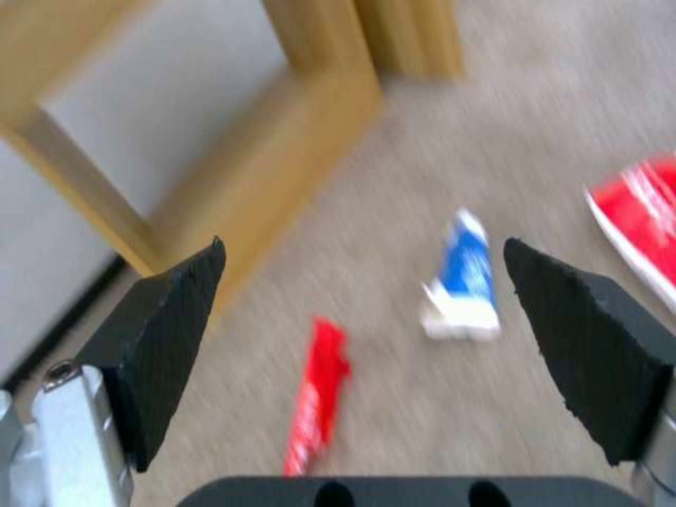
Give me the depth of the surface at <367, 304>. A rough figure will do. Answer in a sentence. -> The surface at <367, 304> lies at roughly 608mm from the camera.
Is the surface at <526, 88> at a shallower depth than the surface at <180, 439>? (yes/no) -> No
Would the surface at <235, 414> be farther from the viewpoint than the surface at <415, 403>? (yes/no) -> Yes
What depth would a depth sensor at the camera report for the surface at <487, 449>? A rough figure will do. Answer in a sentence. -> The surface at <487, 449> has a depth from the camera of 432mm.
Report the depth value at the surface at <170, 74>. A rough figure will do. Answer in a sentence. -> From the viewpoint of this photo, the surface at <170, 74> is 1016mm away.
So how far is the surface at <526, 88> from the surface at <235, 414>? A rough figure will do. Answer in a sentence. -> The actual distance between the surface at <526, 88> and the surface at <235, 414> is close to 763mm.
